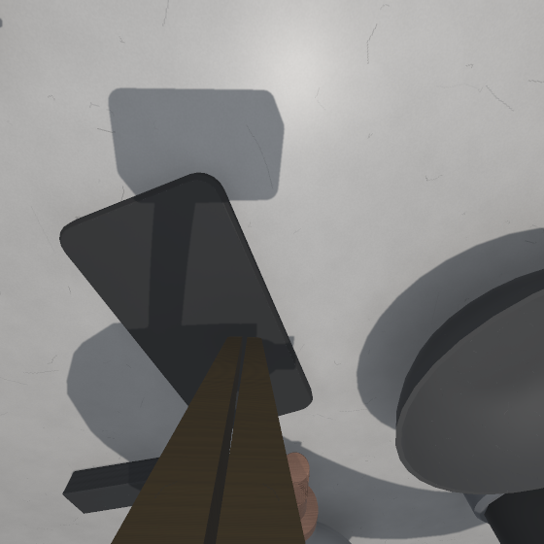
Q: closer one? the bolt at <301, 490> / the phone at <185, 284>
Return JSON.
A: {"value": "phone"}
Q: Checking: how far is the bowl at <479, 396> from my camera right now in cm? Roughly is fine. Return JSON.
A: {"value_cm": 19}
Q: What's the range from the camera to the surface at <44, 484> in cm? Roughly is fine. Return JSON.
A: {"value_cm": 22}
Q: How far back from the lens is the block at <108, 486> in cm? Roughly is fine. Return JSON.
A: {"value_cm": 20}
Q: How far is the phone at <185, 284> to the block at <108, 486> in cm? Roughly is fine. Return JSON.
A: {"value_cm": 18}
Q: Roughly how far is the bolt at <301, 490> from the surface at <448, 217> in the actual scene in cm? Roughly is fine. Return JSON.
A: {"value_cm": 20}
